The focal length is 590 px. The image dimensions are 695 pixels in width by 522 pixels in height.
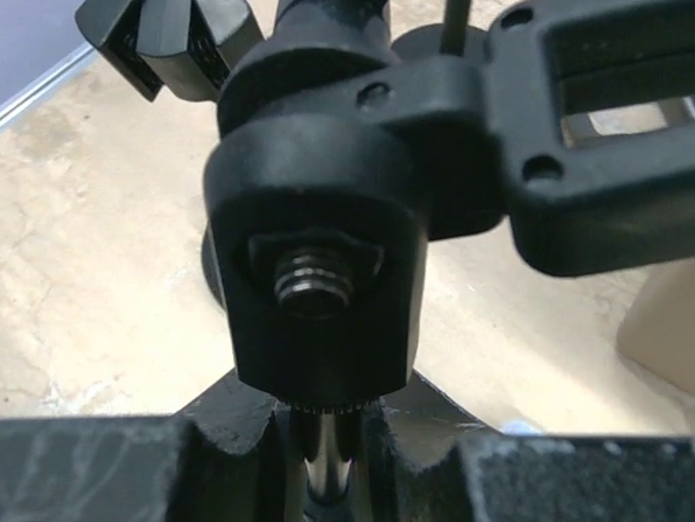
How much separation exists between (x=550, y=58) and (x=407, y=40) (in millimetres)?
388

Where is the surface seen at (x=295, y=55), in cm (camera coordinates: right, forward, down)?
(-0.7, 7.5, -2.6)

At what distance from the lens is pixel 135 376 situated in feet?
1.164

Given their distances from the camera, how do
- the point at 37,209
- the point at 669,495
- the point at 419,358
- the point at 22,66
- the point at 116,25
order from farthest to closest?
1. the point at 22,66
2. the point at 37,209
3. the point at 419,358
4. the point at 116,25
5. the point at 669,495

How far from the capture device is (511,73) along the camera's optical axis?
0.249 ft

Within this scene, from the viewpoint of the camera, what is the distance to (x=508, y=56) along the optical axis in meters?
0.078

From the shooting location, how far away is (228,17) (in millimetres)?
166

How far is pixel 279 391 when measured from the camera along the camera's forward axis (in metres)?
0.082

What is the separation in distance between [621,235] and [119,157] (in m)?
0.416

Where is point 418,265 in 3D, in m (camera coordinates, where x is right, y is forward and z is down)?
(0.009, 0.073, 0.001)

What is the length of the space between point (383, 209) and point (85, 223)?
1.263 ft

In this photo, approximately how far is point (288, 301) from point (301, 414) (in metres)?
0.034

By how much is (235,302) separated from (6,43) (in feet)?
1.688

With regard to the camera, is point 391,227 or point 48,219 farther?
point 48,219

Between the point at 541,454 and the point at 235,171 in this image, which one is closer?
the point at 541,454

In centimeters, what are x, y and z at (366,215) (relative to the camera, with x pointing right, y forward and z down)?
(0.2, 6.6, -0.5)

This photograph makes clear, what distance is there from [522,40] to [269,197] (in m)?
0.041

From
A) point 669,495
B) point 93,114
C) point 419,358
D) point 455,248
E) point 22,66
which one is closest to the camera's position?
point 669,495

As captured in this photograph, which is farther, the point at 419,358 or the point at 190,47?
the point at 419,358

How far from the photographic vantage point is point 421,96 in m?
0.070

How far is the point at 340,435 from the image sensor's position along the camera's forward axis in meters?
0.101

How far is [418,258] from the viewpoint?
0.073m

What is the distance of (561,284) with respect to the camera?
36.8 cm
